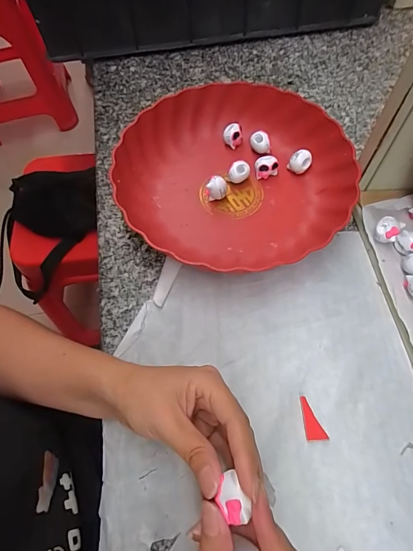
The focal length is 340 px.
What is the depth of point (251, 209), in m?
0.350
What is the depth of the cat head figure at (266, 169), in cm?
38.6
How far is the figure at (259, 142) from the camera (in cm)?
40.4
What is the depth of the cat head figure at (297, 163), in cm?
38.7
